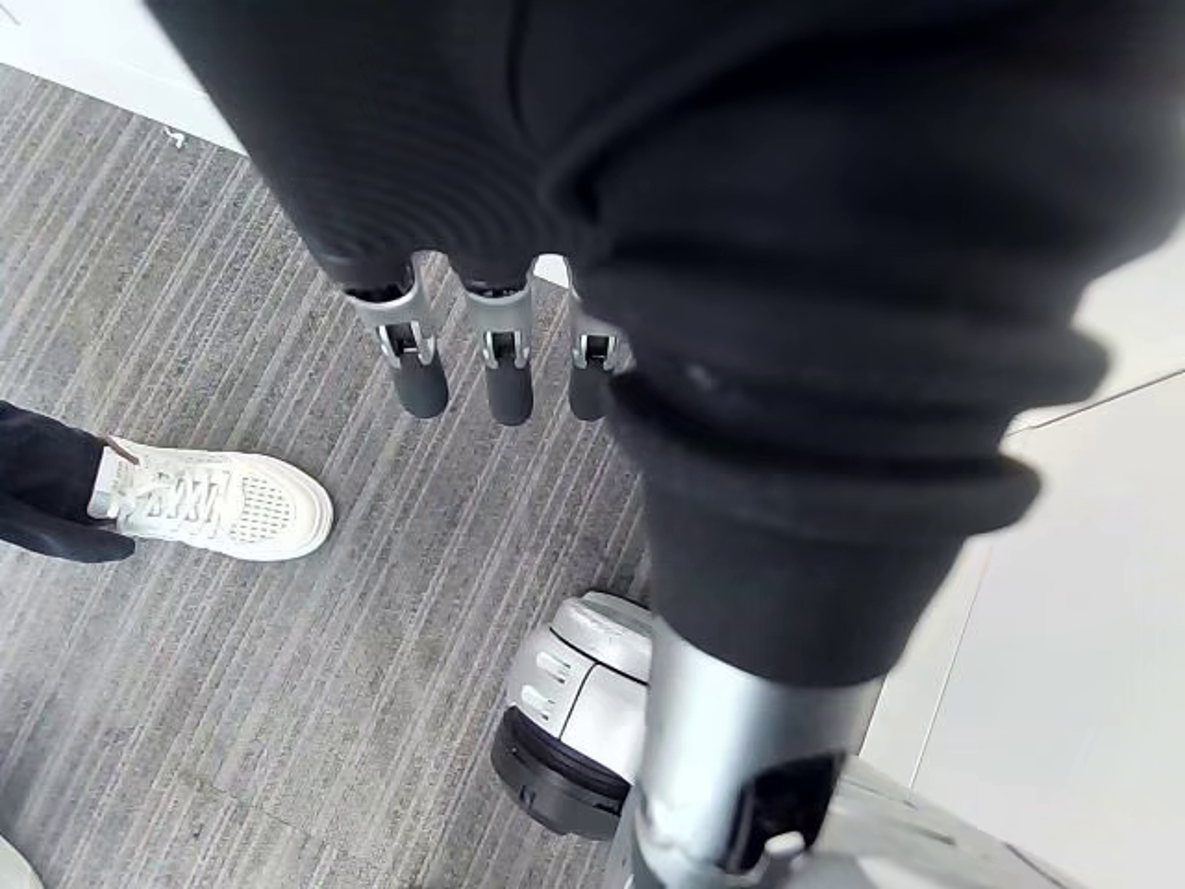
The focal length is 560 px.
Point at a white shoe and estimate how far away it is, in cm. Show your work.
Position in the image: (249, 508)
Edge pixels: (205, 548), (224, 453)
Apparent size = √((224 − 205)² + (548 − 453)²) = 97 px
True size ≈ 9.3 cm
Distance = focal length × true size / apparent size = 560 × 9.3 / 97 = 53.7 cm
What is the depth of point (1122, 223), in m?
0.060
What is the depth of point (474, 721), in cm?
56.3
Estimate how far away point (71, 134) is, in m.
0.644
